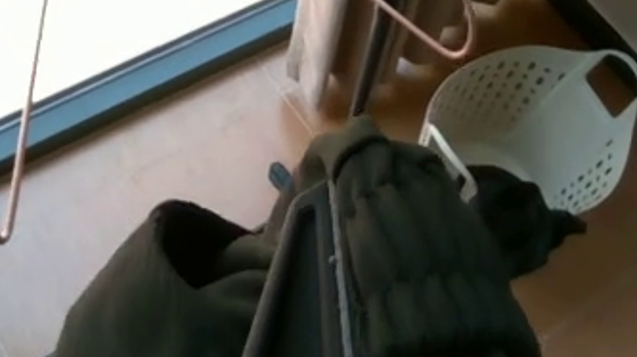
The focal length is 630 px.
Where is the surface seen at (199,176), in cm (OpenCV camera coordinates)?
(-27.4, -0.4, 144.8)

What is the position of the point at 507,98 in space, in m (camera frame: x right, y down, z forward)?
(0.386, -0.163, 1.306)

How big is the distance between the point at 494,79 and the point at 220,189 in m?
0.639

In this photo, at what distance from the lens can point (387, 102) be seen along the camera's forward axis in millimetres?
1555

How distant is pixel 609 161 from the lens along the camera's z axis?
48.66 inches

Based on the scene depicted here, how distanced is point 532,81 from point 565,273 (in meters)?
0.469

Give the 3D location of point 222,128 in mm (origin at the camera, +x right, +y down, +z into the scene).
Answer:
(-229, -118, 1508)

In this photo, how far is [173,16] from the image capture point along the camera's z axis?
1.524 metres

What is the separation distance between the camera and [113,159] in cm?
143.8

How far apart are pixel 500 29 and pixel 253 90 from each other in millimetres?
655

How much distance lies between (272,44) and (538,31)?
0.689 metres

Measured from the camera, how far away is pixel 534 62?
1264 millimetres

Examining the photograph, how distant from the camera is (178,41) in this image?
1.574 meters

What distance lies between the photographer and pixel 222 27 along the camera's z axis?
5.281 ft

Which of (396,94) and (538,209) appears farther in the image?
(396,94)

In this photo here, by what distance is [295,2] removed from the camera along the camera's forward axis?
5.455ft

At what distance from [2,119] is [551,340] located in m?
1.327

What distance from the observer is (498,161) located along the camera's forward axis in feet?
4.493

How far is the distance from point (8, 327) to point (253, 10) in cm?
95.8
